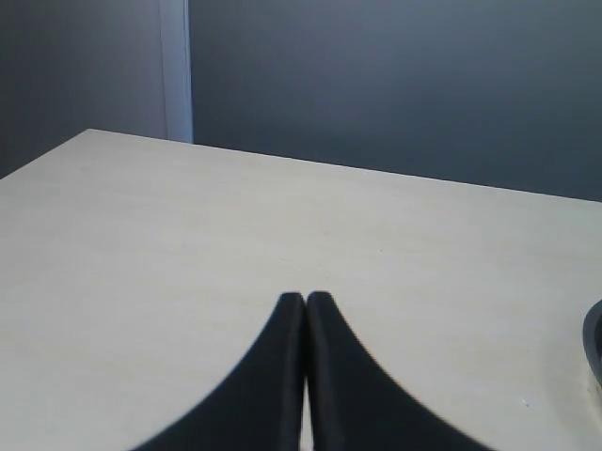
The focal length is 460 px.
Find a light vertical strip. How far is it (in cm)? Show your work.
Location: (176, 70)
Edges: (163, 71), (190, 70)
Span in the image = √((190 − 163)² + (71 − 70)²) = 27 px
Actual span ≈ 5.1 cm
Depth = focal length × actual span / span in the image = 460 × 5.1 / 27 = 86.9 cm
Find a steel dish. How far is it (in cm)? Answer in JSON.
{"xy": [594, 339], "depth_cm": 34.3}
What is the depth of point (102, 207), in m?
0.549
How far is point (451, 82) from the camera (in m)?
0.887
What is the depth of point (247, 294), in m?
0.433
